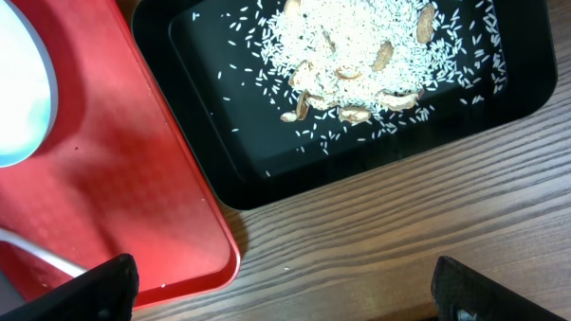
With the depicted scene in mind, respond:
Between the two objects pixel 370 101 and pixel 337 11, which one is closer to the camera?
pixel 337 11

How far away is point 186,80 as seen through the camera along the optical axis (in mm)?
273

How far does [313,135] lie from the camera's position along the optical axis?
0.282 meters

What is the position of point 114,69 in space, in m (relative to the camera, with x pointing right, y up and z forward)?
(-0.159, 0.084, 0.282)

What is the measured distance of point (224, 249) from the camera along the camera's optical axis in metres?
0.337

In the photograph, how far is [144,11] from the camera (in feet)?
0.752

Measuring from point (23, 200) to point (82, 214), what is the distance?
2.84 inches

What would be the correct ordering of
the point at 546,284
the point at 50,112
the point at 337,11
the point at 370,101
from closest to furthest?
1. the point at 337,11
2. the point at 370,101
3. the point at 50,112
4. the point at 546,284

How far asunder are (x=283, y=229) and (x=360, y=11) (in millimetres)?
216

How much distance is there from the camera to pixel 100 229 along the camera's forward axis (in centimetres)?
34.8

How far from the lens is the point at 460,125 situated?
9.84 inches

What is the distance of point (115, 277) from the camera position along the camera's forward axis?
0.271 feet

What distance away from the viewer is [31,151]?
303 millimetres

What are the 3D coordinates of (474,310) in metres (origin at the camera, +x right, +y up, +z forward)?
(0.046, -0.037, 0.075)

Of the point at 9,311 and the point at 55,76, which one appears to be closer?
the point at 55,76

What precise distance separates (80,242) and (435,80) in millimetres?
414

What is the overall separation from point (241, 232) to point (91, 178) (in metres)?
0.170

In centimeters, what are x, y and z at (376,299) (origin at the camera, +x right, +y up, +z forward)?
(10.0, -15.4, 34.0)

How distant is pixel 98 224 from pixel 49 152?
92 millimetres

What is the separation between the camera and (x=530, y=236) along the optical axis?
0.294 metres

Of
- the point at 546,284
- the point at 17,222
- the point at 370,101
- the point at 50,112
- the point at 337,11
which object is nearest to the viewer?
the point at 337,11

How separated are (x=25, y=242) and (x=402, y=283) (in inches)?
17.30
